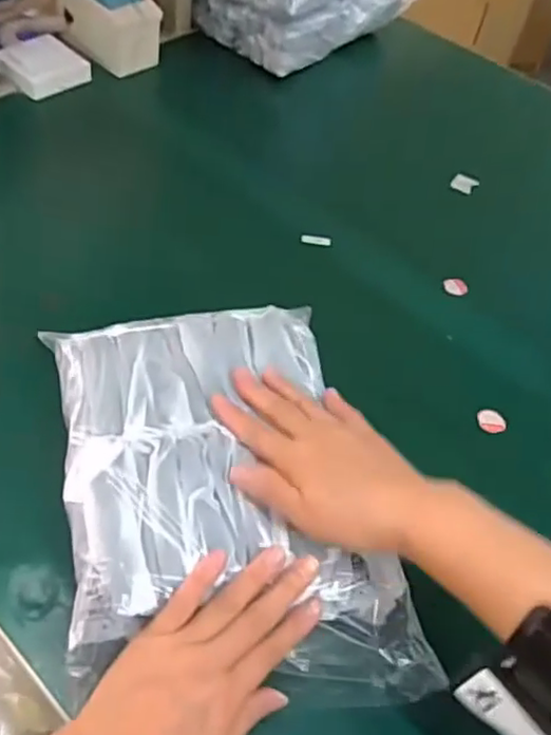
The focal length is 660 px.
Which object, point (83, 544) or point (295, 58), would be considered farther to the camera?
point (295, 58)

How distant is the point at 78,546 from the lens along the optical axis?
0.397 meters

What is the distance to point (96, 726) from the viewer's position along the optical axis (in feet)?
1.058

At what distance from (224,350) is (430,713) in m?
0.290

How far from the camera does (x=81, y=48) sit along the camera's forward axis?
0.884m

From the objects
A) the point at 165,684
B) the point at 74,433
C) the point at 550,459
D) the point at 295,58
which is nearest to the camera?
the point at 165,684

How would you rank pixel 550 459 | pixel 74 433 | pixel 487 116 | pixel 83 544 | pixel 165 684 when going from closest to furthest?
pixel 165 684
pixel 83 544
pixel 74 433
pixel 550 459
pixel 487 116

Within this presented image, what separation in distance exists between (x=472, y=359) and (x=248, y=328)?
24.2 cm

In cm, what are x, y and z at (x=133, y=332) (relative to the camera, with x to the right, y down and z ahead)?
(-11.0, -2.6, 50.8)

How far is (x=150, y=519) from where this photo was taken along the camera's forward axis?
0.406 m

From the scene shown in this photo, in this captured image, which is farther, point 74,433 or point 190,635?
point 74,433

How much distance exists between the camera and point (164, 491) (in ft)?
1.379

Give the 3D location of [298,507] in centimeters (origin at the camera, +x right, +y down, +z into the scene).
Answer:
(1.3, 8.6, 39.8)

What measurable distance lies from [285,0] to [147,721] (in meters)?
0.831

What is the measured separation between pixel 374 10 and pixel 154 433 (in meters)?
0.790

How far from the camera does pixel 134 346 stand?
0.498 metres

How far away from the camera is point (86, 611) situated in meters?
0.378

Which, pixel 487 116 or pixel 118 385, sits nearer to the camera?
pixel 118 385

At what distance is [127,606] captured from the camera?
37.7 centimetres

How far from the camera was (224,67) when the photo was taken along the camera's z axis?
924 mm

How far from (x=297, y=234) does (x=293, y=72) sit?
0.332 meters

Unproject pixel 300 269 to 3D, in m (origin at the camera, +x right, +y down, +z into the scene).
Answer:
(0.024, -0.100, 0.720)

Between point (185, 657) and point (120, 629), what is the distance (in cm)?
4.7
